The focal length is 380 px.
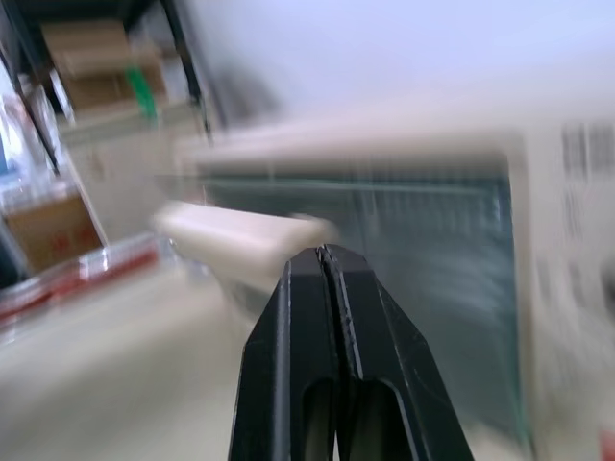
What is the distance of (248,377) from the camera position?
60 millimetres

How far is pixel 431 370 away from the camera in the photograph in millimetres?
61

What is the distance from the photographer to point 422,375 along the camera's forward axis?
6.0 cm

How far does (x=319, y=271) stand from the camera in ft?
0.26

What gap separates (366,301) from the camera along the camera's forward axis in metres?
0.07

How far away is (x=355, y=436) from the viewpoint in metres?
0.06

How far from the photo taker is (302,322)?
6.5cm

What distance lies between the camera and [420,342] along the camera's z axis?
0.210ft

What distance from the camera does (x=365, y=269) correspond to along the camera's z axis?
0.249 feet
